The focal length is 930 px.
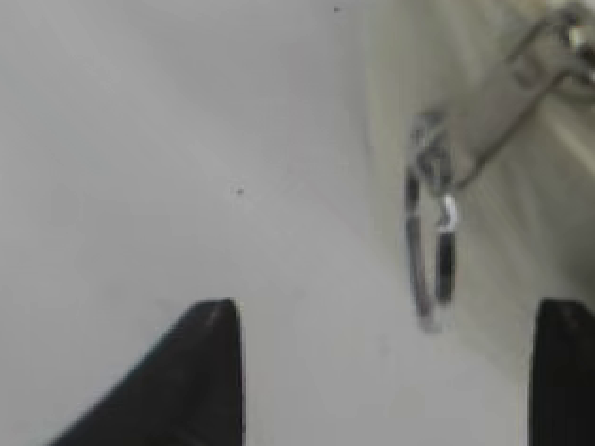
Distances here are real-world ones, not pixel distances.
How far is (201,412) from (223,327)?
0.51 inches

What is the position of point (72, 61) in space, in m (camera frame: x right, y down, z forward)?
(-0.065, -0.047, 0.272)

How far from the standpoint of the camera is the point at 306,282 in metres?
0.24

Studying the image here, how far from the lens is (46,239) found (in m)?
0.25

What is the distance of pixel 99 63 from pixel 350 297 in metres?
0.10

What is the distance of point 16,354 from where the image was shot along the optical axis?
0.24 metres

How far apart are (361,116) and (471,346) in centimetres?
7.0

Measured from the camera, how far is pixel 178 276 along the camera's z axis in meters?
0.24

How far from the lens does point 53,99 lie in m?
0.27

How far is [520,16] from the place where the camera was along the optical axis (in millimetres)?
107

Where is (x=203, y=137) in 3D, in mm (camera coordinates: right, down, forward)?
(-26, -24, 259)

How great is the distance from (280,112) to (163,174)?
0.119 ft

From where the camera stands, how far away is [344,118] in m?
0.26

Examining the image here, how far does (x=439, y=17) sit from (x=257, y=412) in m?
0.13

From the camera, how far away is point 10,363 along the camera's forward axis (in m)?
0.24

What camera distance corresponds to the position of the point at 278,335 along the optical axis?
9.32 inches

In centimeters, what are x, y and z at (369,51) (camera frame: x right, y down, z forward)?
(2.1, -4.9, 26.4)

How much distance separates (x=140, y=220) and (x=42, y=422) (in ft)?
0.18
